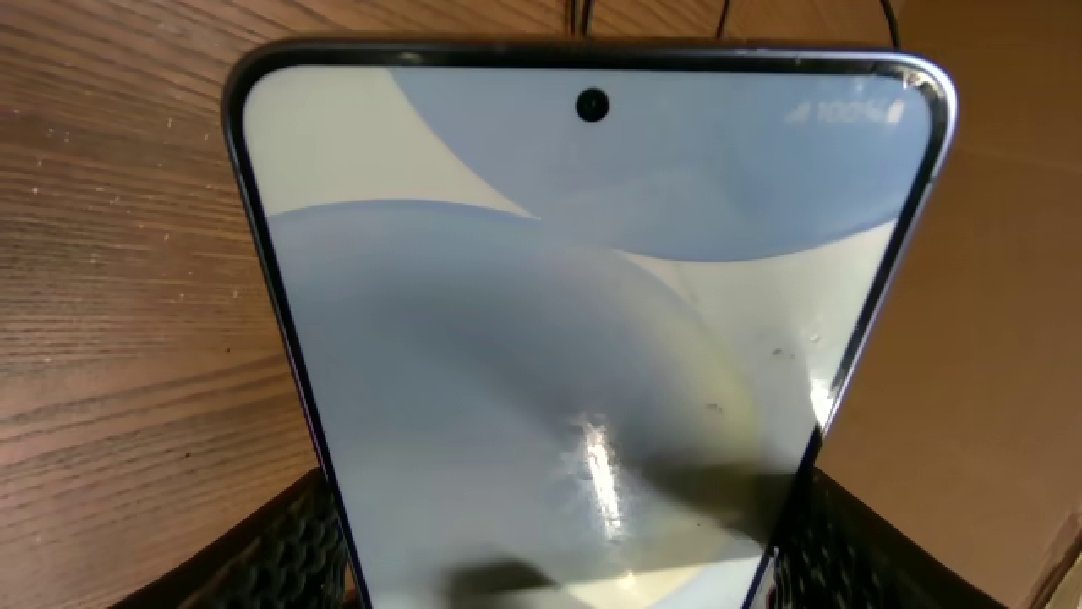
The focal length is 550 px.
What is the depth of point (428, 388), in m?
0.077
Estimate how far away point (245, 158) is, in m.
0.061
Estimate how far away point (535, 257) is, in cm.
6.7
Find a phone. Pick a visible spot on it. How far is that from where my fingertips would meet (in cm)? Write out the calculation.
Where the fingertips would meet: at (537, 500), depth ≈ 9.5 cm
Phone: at (580, 229), depth ≈ 6.5 cm
Ahead = object depth - fingertip depth = 6.5 - 9.5 = -3.0 cm
Right of the fingertips ≈ 0.5 cm
Down from the fingertips ≈ -4.3 cm
Total distance = √(ahead² + right² + down²) = √((-3.0)² + 0.5² + (-4.3)²) = 5.3 cm
